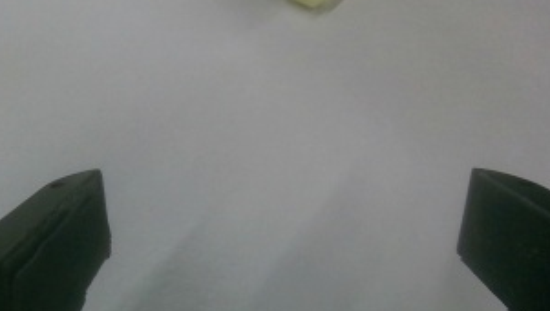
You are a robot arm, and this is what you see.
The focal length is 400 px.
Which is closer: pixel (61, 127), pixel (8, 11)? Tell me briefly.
Looking at pixel (61, 127) and pixel (8, 11), what sits nearer the lens is pixel (61, 127).

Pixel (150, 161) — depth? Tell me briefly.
The distance from the camera to pixel (150, 161) is 14.8 centimeters.

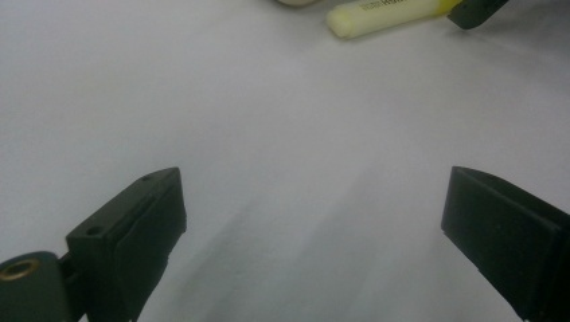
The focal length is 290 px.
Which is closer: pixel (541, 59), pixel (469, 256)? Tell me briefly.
Looking at pixel (541, 59) and pixel (469, 256), what sits nearer the lens is pixel (469, 256).

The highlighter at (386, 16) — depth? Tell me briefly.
The distance from the camera to the highlighter at (386, 16) is 20.3 centimeters.

